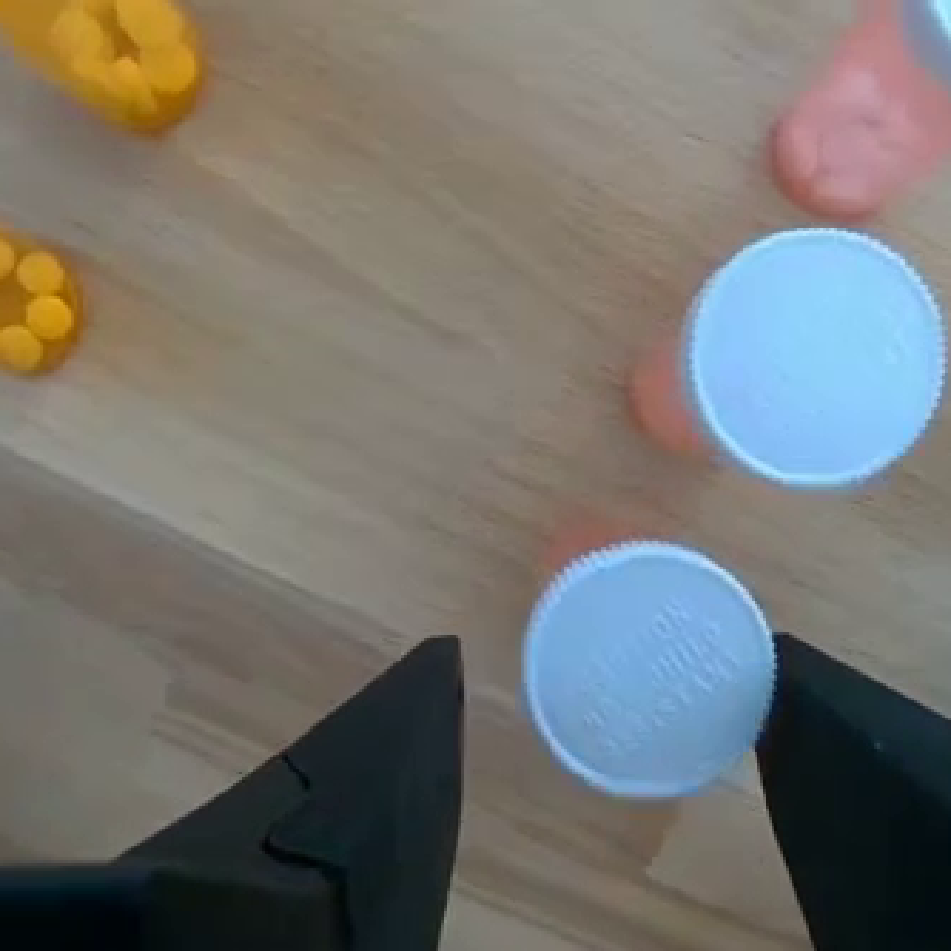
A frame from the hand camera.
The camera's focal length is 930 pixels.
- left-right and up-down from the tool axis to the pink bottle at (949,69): Right: 3.1 cm, then up: 6.5 cm.
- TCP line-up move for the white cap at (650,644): Right: 0.1 cm, then up: 1.2 cm.
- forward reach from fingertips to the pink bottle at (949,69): 0.7 cm.
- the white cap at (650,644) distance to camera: 9.1 cm.
